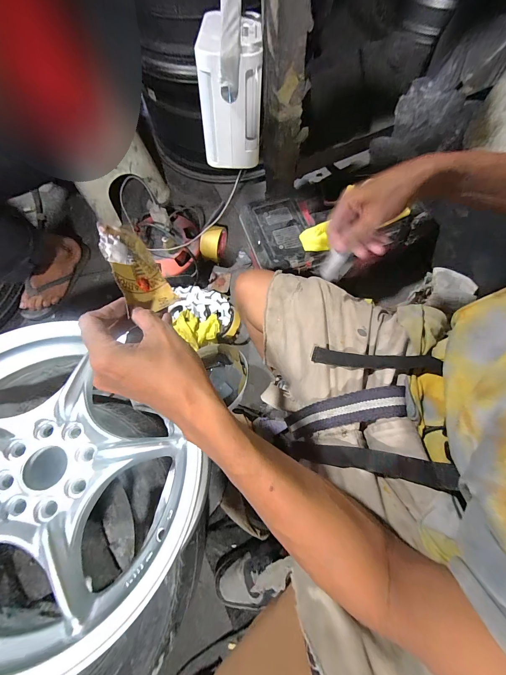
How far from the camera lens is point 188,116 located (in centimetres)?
72.9

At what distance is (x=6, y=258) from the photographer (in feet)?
1.927

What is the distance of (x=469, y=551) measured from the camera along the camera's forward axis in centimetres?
20.3

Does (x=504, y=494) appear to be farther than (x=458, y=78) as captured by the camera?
No

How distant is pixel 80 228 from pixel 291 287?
77.2cm

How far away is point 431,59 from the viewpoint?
898 mm

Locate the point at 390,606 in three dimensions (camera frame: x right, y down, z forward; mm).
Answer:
(105, 206, 212)

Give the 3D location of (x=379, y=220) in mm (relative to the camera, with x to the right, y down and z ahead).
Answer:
(165, -153, 361)

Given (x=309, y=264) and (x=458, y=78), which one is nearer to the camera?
(x=309, y=264)

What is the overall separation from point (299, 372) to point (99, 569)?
24.03 inches

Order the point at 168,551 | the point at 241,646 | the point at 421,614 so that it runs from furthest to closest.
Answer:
the point at 168,551 → the point at 241,646 → the point at 421,614

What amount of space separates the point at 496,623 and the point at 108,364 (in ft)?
1.004

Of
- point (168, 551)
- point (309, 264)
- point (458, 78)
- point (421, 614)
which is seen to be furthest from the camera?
point (458, 78)

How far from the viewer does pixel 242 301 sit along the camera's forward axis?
0.545 m

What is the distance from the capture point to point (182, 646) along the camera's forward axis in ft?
1.949

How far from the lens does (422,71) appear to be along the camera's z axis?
36.58 inches

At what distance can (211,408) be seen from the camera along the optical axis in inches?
8.83

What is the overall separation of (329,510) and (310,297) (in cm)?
33.2

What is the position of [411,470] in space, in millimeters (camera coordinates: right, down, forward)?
(171, 143, 299)

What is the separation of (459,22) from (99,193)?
115.6cm

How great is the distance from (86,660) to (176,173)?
1094 millimetres

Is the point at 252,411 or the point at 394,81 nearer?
the point at 252,411

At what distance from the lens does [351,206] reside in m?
0.375
